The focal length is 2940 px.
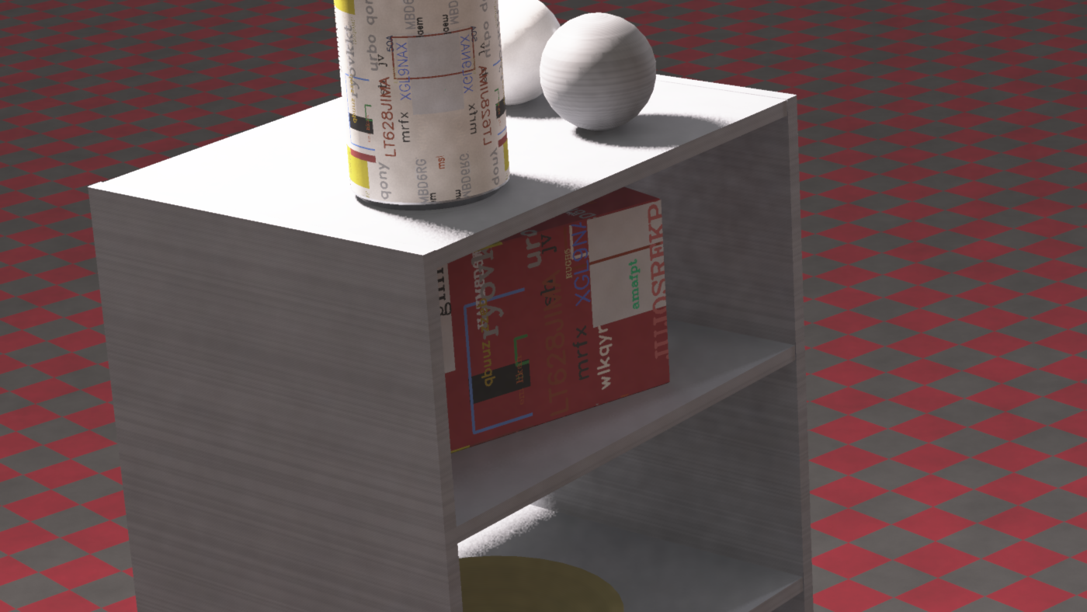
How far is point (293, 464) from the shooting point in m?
1.359

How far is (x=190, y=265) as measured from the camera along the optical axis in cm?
136.3

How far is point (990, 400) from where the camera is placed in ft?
8.203

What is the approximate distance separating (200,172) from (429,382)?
192 mm

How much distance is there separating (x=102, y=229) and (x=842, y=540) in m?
0.981

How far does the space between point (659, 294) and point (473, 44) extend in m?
0.201

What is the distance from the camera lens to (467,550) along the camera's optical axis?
161.0cm

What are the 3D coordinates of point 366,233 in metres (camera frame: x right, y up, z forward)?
(-0.079, 0.032, 1.300)

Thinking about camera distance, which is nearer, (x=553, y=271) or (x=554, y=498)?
(x=553, y=271)

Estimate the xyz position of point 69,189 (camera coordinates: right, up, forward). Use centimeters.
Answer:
(-52.7, 13.0, 326.3)

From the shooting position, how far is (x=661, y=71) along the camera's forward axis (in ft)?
11.763

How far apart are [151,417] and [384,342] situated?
17.2 centimetres

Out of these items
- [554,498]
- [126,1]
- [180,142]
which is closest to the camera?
[554,498]

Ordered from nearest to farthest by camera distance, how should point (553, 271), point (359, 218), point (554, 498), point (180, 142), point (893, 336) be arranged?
point (359, 218) → point (553, 271) → point (554, 498) → point (893, 336) → point (180, 142)

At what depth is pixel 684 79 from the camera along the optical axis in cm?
151.2

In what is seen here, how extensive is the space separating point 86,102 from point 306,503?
231.9cm

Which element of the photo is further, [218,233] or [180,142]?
[180,142]

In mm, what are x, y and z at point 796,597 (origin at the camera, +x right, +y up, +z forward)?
(134, -155, 1559)

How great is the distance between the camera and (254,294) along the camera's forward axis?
52.81 inches

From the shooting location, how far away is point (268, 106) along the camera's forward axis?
139.58 inches

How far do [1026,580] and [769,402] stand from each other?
27.11 inches

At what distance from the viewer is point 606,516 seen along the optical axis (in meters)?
1.630

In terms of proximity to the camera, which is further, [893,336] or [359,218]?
[893,336]
